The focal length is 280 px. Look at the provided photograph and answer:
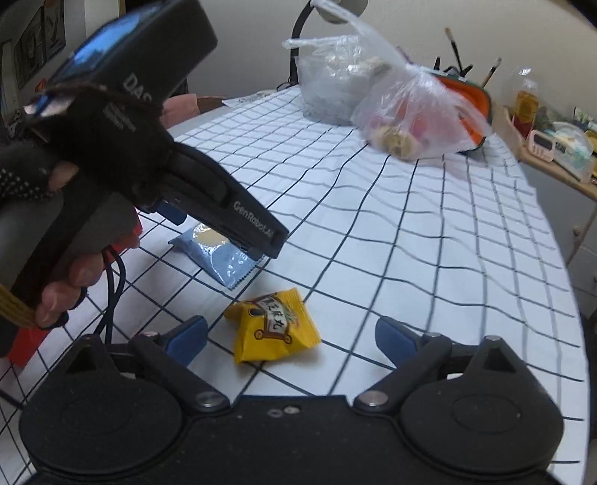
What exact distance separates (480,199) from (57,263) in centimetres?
44.8

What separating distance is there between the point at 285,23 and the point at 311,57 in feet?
1.46

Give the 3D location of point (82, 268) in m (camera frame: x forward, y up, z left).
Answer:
(0.103, -0.007, 0.099)

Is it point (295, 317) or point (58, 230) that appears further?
point (295, 317)

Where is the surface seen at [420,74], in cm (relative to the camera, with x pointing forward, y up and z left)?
(33.2, 27.9, -19.7)

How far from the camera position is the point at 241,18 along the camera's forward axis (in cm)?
77.2

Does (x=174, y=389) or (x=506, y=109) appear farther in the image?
(x=506, y=109)

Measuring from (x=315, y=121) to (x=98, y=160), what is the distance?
1.808 feet

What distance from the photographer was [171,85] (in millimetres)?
101

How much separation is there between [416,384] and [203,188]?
0.343ft

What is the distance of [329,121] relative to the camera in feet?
1.77

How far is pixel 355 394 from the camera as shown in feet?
0.50

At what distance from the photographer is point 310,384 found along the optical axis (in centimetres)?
15.9

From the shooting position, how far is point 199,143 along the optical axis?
470 mm

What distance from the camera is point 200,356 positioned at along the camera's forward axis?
173mm

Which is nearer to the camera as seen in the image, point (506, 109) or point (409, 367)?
point (409, 367)

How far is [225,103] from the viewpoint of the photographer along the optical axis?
2.342ft

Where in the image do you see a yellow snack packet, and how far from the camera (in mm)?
(276, 328), 164 mm
